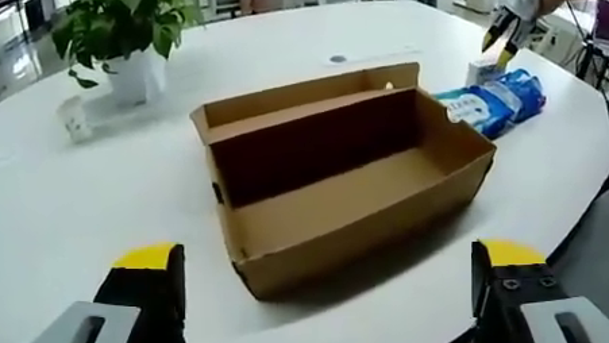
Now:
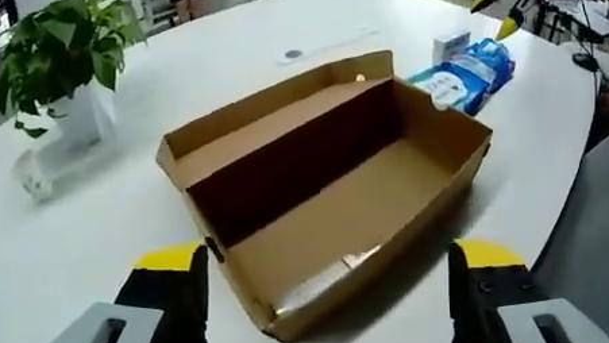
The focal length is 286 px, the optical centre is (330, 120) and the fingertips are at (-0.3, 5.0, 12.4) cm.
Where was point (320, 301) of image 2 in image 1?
[295, 258]
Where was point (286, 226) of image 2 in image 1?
[292, 198]
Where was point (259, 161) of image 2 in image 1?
[280, 135]
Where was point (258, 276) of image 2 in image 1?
[252, 233]
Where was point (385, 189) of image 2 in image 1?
[388, 183]
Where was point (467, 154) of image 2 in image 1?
[466, 163]
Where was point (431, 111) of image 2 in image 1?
[445, 123]
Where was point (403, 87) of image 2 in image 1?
[424, 97]
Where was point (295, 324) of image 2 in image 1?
[267, 276]
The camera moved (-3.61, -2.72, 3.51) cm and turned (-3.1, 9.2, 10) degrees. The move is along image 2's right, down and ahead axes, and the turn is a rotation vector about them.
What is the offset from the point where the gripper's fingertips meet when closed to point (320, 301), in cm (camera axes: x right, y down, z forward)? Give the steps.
Same point in image 1: (295, 258)
Lens distortion: too large to triangulate
Estimated depth: about 17.5 cm
Right of the camera: about -0.7 cm
Down from the camera: about 13.0 cm
Offset = (right, down, depth) - fingertips = (-0.7, 13.0, 17.5) - (-0.3, 5.0, 12.4) = (-0.4, 8.0, 5.1) cm
Is that point where the fingertips would close? no
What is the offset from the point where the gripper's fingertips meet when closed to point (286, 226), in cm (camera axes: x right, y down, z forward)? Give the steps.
Same point in image 1: (292, 198)
Lens distortion: too large to triangulate
Estimated depth: about 30.5 cm
Right of the camera: about -4.9 cm
Down from the camera: about 11.9 cm
Offset = (right, down, depth) - fingertips = (-4.9, 11.9, 30.5) - (-0.3, 5.0, 12.4) = (-4.6, 6.9, 18.1) cm
Is that point where the fingertips would close? no
